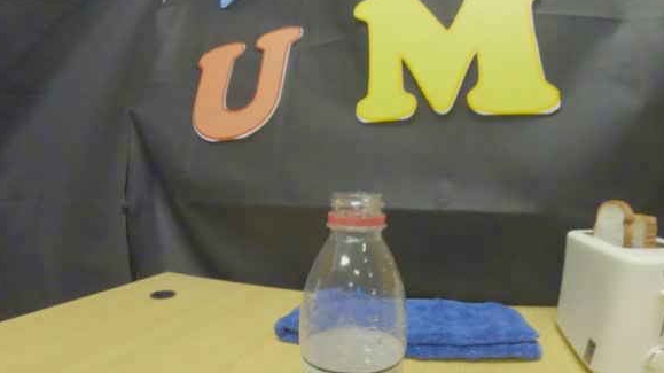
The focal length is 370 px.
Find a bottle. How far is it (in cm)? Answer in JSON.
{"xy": [351, 321], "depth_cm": 18.0}
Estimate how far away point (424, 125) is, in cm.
59.6
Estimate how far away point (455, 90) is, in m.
0.567
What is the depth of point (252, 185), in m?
0.757
